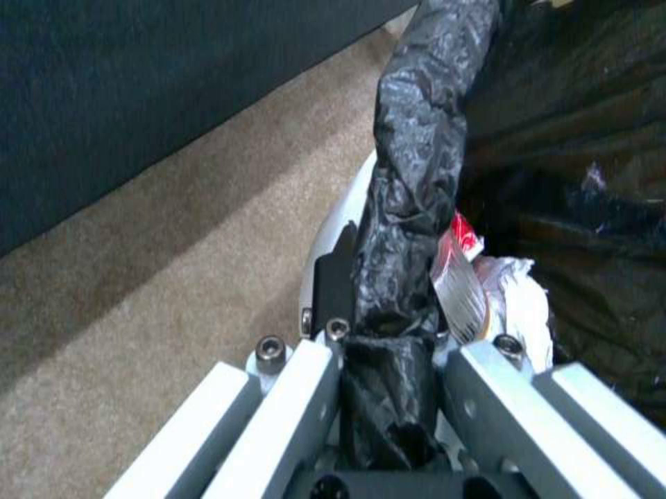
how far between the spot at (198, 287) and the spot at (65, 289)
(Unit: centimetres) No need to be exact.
14 cm
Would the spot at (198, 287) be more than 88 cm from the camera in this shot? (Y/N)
N
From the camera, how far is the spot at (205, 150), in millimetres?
486 mm
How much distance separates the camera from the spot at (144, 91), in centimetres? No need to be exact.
20 cm
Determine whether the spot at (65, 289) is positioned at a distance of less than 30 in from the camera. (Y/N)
Y
